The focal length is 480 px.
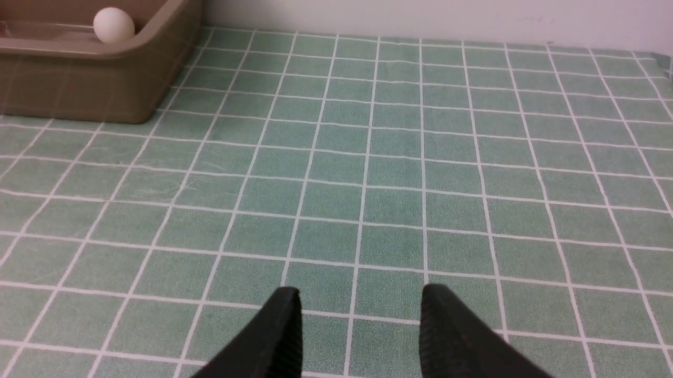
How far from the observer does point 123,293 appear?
31.0 centimetres

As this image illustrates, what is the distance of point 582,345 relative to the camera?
292 mm

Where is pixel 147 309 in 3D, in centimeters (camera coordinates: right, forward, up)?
(-12.6, 30.2, -7.1)

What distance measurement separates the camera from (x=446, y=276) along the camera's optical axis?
0.324 m

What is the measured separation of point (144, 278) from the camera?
1.044ft

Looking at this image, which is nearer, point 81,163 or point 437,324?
point 437,324

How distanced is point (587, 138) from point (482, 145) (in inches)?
3.84

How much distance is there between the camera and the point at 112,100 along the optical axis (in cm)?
40.1

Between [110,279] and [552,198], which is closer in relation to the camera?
[110,279]

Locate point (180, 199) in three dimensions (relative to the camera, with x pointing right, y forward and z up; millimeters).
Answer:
(-128, 369, -2)

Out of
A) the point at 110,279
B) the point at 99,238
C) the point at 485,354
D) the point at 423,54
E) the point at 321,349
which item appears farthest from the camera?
the point at 423,54

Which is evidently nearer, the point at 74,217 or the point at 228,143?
the point at 74,217

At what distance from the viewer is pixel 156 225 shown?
350 millimetres

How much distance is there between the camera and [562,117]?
0.456 meters

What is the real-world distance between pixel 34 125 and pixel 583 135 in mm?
496

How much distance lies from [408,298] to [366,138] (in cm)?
16.7

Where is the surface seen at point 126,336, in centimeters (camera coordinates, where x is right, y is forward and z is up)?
(-13.3, 28.9, -8.4)

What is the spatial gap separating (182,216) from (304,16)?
1.013 ft

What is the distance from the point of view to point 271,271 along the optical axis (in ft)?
1.065

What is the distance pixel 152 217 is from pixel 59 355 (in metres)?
0.111

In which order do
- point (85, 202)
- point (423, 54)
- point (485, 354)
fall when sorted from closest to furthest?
point (485, 354) < point (85, 202) < point (423, 54)

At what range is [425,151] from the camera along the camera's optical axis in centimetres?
41.7

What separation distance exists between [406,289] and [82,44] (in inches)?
11.57
